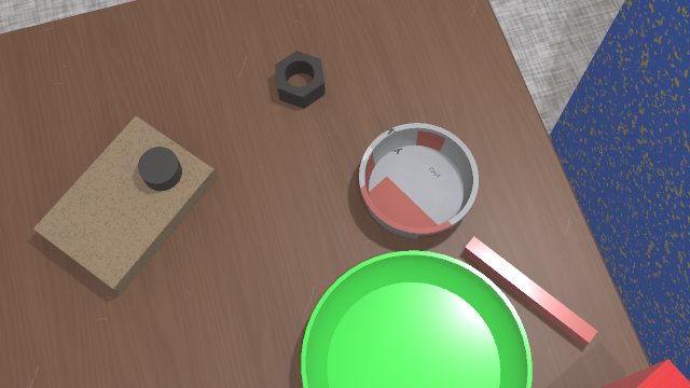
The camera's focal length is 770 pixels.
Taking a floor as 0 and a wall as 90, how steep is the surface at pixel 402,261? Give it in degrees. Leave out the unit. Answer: 66
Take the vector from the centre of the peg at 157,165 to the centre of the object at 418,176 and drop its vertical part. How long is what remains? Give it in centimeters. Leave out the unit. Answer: 17
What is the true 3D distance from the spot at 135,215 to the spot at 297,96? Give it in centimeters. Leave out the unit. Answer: 13
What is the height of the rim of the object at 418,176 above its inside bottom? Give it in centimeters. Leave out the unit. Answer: 2
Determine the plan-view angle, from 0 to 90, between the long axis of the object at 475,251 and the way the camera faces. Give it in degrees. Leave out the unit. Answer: 49
